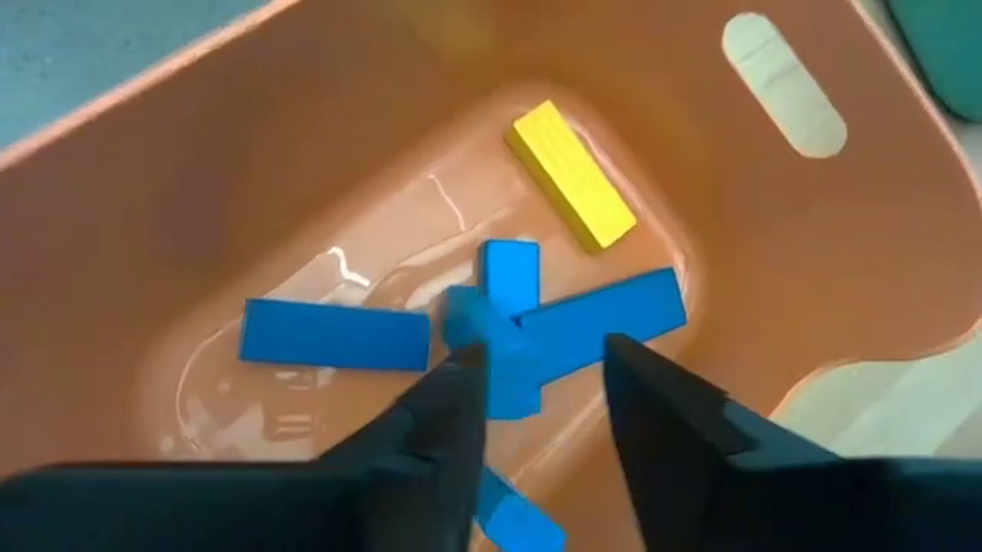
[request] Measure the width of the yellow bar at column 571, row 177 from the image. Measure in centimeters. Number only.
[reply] 2.9
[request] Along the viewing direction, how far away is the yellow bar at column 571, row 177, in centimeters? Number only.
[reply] 23.2
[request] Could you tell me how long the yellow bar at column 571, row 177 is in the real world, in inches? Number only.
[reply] 2.9
